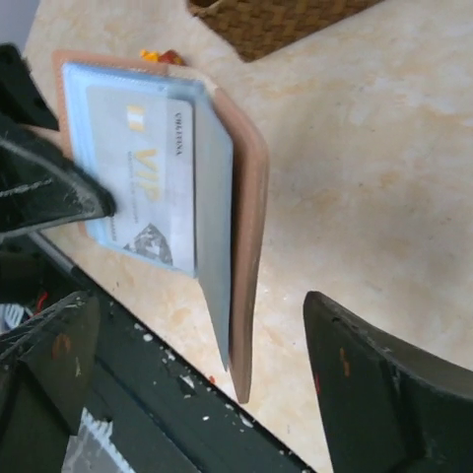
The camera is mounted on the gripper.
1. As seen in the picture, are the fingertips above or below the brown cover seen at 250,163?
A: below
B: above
A
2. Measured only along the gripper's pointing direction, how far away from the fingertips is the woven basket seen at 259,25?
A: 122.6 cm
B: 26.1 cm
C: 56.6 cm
B
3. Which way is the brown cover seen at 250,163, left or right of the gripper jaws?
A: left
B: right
B
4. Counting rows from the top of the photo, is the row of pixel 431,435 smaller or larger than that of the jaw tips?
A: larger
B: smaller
A
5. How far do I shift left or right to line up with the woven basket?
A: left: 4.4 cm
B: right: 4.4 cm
B
